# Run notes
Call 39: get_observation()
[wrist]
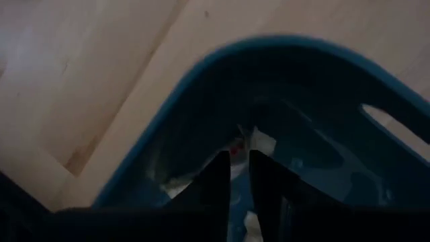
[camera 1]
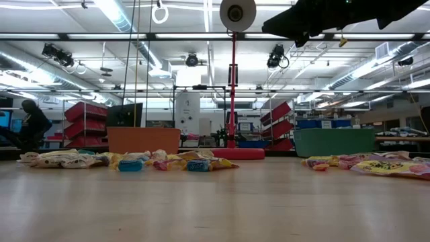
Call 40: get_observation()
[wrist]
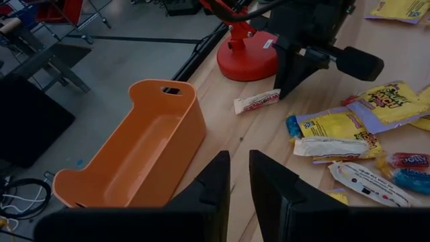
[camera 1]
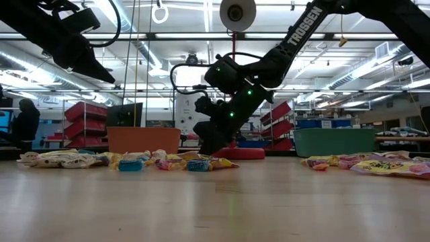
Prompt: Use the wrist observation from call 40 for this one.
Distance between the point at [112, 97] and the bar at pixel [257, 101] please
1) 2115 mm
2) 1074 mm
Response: 1)

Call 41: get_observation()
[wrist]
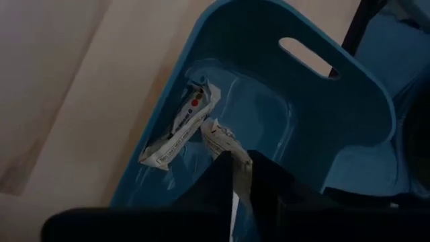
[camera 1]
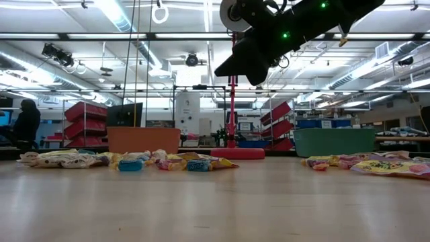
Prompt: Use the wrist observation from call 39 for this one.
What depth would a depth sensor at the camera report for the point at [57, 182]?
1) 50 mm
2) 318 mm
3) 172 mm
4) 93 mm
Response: 3)

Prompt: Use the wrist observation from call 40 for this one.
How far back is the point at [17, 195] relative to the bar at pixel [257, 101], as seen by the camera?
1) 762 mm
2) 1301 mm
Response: 2)

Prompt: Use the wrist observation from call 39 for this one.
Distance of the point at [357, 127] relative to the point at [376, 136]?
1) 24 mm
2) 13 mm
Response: 2)

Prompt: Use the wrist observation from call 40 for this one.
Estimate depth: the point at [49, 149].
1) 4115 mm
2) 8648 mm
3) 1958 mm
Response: 3)

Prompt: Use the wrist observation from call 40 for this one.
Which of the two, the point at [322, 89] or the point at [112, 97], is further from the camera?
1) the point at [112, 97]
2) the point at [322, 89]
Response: 1)

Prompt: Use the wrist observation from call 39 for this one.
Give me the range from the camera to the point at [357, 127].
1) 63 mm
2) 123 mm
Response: 2)

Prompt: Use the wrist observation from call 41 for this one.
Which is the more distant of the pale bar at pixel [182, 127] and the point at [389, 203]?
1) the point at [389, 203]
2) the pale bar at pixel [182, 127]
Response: 1)

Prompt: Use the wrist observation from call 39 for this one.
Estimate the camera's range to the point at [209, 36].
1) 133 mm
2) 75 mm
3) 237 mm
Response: 1)

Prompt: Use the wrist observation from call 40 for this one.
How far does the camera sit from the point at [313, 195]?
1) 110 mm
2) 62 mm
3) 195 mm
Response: 2)

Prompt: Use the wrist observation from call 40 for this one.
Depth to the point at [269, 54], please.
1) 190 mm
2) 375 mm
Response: 2)

